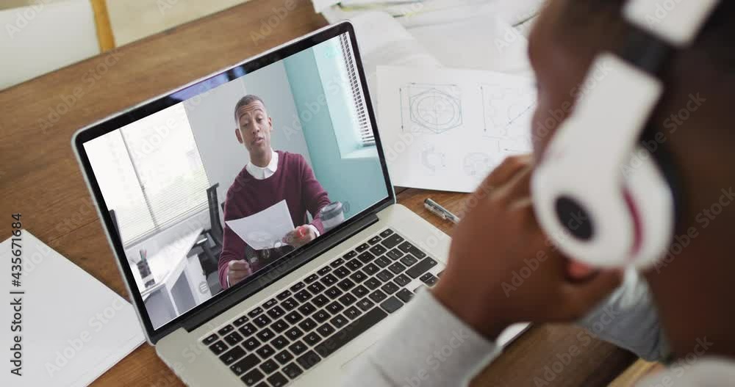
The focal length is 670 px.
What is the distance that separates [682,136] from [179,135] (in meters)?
0.50

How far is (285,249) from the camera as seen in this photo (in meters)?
0.74

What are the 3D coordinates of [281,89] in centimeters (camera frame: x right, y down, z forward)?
(-9, -11, 72)

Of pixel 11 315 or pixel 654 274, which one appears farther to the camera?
pixel 11 315

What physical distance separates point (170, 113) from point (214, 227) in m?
0.12

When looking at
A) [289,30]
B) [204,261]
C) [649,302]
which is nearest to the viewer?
[649,302]

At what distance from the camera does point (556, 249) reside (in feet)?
1.26

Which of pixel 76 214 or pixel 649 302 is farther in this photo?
pixel 76 214

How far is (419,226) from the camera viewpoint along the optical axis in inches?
31.1

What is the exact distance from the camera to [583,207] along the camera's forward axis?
0.95ft

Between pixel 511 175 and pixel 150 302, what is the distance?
0.39 m

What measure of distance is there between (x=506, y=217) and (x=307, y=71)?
397 millimetres

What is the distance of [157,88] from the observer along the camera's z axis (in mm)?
1009

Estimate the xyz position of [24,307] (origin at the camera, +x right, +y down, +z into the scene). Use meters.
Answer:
(-0.38, 0.13, 0.74)

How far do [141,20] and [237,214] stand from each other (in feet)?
5.14

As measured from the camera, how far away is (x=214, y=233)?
2.28ft

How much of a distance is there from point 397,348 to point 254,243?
288mm

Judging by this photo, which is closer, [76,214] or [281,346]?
[281,346]

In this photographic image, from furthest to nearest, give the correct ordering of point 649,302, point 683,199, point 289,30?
point 289,30
point 649,302
point 683,199

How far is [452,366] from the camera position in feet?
1.46

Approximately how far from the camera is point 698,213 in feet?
1.01

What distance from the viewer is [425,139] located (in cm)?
89

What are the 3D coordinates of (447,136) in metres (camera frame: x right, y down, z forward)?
(0.11, -0.08, 0.89)
